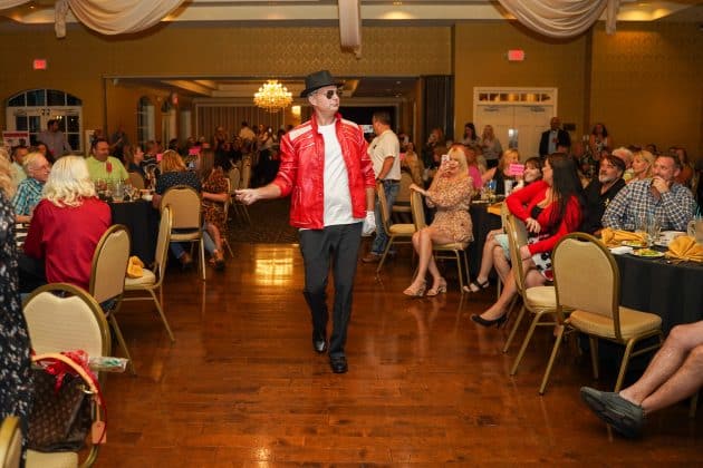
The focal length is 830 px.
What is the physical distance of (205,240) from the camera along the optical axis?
8289mm

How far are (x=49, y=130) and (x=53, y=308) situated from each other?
1294 centimetres

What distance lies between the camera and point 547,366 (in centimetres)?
472

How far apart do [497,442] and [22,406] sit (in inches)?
87.8

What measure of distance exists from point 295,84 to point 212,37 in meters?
8.65

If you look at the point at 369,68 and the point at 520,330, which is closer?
the point at 520,330

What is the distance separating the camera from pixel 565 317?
4.63 meters

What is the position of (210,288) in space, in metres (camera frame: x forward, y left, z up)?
(7.26, 1.24, -0.48)

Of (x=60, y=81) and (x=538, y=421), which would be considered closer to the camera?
(x=538, y=421)

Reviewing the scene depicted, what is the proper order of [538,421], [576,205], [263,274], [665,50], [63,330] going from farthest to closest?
[665,50] → [263,274] → [576,205] → [538,421] → [63,330]

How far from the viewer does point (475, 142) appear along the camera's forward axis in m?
14.3

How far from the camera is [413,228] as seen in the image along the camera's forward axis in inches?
315

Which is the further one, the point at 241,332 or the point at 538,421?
the point at 241,332

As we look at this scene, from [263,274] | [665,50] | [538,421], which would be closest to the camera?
[538,421]

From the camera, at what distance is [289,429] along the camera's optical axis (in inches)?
149

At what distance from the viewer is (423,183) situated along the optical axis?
1177 centimetres

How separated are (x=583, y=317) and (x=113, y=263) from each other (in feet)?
7.94

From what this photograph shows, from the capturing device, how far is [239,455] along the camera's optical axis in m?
3.49

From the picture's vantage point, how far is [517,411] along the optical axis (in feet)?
13.3

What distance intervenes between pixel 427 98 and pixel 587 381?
36.3 ft

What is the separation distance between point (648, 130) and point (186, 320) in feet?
37.1

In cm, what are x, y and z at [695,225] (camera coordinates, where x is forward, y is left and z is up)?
(420, -175, 4)

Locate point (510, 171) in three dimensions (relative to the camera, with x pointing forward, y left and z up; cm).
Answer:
(764, -147, 58)
